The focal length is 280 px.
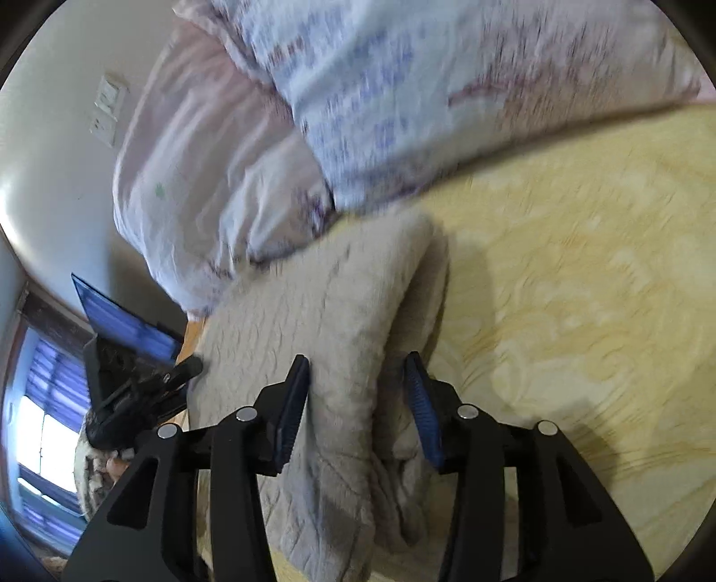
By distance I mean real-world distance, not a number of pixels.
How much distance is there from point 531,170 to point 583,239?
0.071 metres

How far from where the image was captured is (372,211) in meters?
0.243

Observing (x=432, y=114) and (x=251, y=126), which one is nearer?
(x=432, y=114)

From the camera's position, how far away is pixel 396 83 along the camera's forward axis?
14.9 centimetres

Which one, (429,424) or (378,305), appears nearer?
(429,424)

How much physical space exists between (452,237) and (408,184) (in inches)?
2.51

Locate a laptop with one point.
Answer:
(121, 331)

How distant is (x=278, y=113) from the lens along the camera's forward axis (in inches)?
9.54

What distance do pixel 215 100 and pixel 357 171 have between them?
0.192 metres

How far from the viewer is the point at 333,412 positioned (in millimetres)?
104

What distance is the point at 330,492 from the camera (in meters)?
0.086

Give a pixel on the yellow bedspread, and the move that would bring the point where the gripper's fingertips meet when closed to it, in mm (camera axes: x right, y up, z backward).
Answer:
(582, 278), offset (110, 43, 27)

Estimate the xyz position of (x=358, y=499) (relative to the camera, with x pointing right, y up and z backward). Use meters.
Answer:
(0.000, -0.079, -0.083)

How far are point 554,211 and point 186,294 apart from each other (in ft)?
1.793

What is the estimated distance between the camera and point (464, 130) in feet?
0.511

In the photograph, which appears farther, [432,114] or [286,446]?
[432,114]

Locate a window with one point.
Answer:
[40,403]

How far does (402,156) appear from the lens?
0.622 ft

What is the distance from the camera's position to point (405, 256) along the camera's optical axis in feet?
0.435

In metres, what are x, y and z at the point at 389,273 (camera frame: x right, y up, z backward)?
(0.015, 0.008, -0.127)
